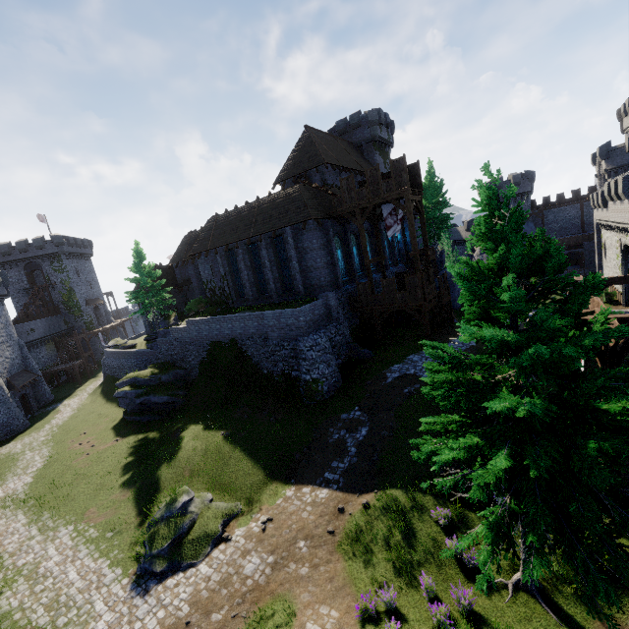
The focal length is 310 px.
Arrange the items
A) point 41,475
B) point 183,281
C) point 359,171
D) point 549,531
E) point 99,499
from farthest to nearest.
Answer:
1. point 183,281
2. point 359,171
3. point 41,475
4. point 99,499
5. point 549,531

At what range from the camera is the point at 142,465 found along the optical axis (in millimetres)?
20734

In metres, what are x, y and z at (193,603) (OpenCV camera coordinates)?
(-4.35, 10.38, 11.27)

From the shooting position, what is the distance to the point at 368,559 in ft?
36.2

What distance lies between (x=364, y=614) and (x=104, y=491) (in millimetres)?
17364

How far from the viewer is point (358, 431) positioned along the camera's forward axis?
1681 centimetres

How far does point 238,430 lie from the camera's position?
2023cm

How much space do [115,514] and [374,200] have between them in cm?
2498

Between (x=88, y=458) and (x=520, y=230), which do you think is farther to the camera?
(x=88, y=458)

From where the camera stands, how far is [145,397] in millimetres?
28125

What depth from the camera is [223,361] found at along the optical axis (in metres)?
26.5

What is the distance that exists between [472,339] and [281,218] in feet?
71.0

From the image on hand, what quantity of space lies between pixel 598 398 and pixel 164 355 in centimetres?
3435

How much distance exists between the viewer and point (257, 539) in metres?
13.2

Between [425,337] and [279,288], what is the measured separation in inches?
500

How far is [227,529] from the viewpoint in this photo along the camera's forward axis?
14242 mm

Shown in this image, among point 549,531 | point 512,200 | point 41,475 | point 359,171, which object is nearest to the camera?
point 549,531

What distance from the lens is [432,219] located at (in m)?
41.4

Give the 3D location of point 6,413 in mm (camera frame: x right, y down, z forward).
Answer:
(-30875, 9898, 31516)

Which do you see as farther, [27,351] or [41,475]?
[27,351]

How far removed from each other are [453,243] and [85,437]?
68.6m

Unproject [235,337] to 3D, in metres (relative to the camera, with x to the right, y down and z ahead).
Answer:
(-6.45, 1.88, 25.66)
